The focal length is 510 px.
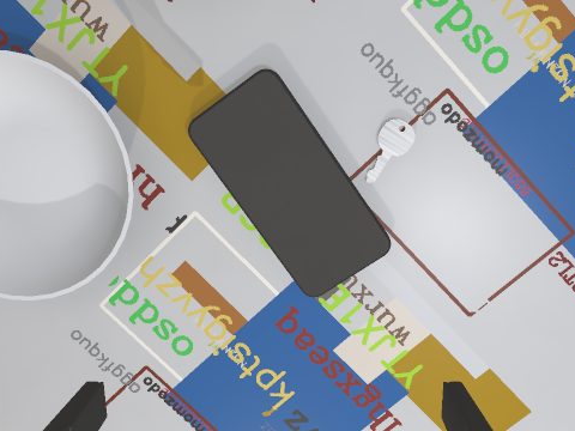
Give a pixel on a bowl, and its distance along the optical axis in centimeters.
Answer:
[17, 176], 35.0 centimeters

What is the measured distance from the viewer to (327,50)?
32.0 centimetres

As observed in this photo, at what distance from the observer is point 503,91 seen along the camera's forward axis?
0.317 metres

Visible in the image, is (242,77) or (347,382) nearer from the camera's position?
(242,77)

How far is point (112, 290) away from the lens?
0.369 m

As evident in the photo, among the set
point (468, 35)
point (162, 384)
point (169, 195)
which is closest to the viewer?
point (468, 35)

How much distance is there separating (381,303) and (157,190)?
172 mm

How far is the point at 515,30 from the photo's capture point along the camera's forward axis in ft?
1.011

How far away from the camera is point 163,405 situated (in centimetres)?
38.7

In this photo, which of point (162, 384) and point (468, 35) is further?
point (162, 384)

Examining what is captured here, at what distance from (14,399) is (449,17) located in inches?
16.23

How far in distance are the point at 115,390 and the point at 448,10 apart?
35.1cm

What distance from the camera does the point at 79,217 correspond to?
354 millimetres

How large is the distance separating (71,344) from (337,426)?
206 millimetres

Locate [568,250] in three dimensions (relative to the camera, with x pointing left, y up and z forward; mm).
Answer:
(-187, -24, 337)

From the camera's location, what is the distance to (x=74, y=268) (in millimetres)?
344

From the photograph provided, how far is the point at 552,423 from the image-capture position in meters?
0.366

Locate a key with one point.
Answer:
(391, 145)

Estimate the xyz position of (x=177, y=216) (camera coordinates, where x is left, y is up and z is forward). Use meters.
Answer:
(0.075, 0.000, 0.352)

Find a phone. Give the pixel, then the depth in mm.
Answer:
(289, 183), 333 mm
